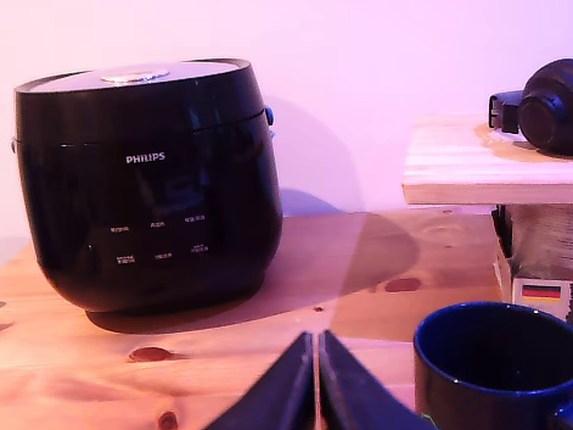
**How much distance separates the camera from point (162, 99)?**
Estimated at 43.2 cm.

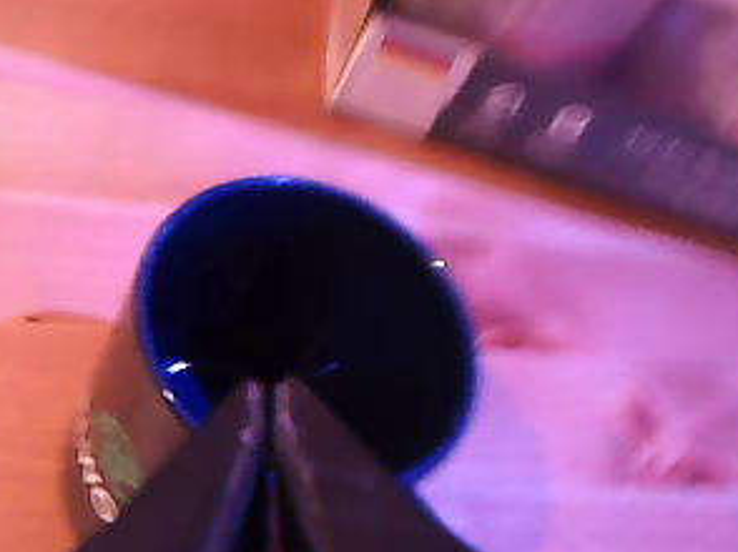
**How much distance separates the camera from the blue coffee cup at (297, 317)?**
Estimated at 32.2 cm.

